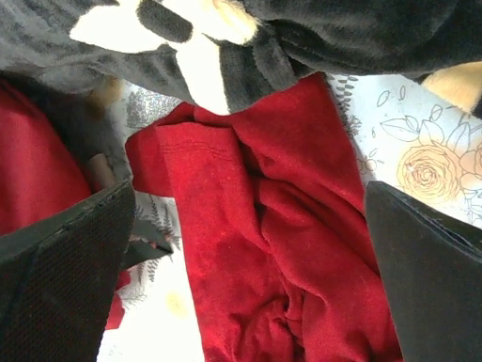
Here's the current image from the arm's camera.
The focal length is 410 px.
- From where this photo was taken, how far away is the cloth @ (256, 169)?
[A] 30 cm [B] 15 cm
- [A] 30 cm
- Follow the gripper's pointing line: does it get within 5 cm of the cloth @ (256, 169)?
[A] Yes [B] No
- [B] No
